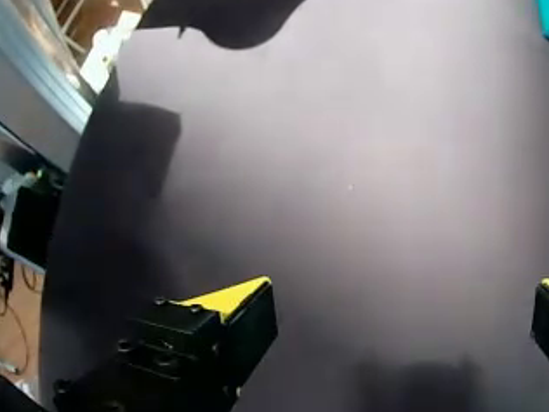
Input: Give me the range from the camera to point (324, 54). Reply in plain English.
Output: Close to 44.3 centimeters.
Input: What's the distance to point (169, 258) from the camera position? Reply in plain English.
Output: 40.1 centimeters or so.
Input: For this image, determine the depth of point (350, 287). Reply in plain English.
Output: I'd say 36.5 centimeters.
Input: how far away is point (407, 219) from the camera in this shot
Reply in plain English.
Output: The camera is 37.3 centimeters from point (407, 219).
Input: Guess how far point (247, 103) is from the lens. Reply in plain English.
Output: Approximately 43.7 centimeters.
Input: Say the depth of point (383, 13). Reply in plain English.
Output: I'd estimate 45.1 centimeters.
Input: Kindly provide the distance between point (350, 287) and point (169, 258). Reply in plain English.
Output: Roughly 20.0 centimeters.
